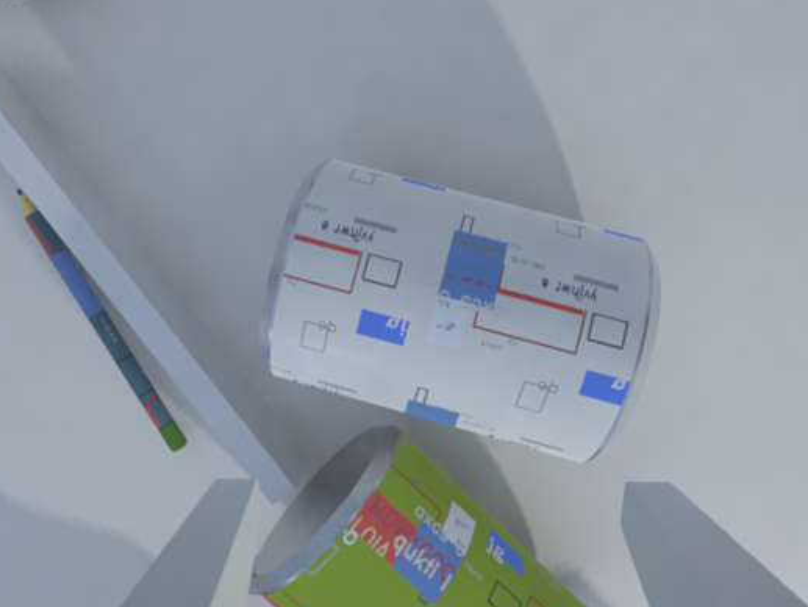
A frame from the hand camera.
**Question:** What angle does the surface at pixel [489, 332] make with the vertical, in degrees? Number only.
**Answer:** 81

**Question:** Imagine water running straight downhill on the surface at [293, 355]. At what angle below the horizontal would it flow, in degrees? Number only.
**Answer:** 30

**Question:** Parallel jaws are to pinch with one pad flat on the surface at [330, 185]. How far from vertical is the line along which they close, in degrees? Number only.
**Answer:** 60

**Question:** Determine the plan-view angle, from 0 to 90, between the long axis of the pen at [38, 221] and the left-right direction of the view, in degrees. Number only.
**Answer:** 61

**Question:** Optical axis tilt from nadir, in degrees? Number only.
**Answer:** 16

